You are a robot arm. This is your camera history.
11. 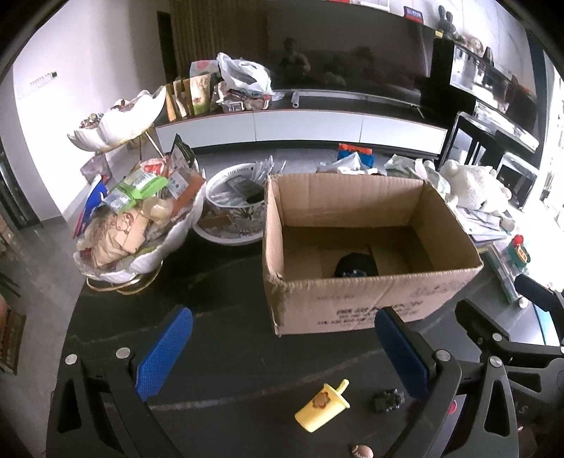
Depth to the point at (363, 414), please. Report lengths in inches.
7.9 inches
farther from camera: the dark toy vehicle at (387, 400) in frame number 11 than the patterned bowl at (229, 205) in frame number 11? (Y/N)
N
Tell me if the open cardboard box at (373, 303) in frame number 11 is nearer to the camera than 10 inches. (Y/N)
Y
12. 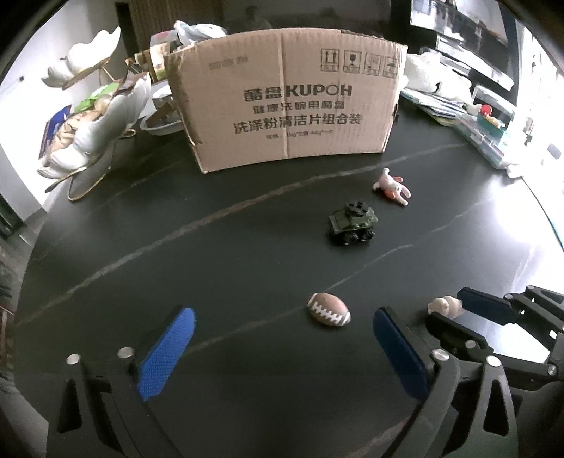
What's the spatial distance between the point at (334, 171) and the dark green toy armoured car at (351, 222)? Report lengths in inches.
3.7 inches
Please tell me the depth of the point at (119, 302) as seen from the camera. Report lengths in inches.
6.3 inches
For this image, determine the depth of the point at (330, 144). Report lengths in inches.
9.0 inches
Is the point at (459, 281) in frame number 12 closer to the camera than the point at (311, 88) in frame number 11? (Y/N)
Y
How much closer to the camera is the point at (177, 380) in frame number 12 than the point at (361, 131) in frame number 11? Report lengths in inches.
39.9 inches
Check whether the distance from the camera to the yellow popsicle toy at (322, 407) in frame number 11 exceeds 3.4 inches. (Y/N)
Y
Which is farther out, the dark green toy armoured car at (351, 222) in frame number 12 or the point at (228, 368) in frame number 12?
The dark green toy armoured car at (351, 222) in frame number 12
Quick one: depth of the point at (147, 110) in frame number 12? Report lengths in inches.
15.8 inches
